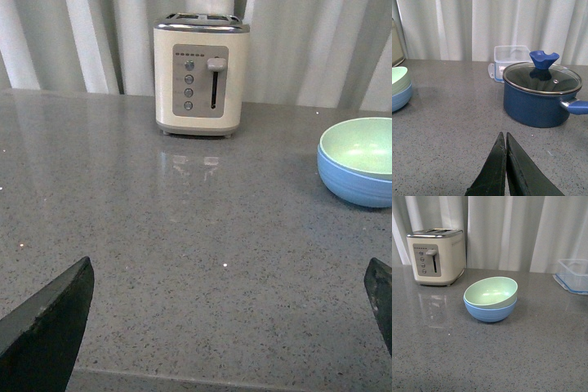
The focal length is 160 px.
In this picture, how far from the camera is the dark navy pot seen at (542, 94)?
11.7 in or so.
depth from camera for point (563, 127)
Approximately 13.6 in.
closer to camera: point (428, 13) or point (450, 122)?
Point (450, 122) sits closer.
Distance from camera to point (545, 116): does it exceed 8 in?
Yes
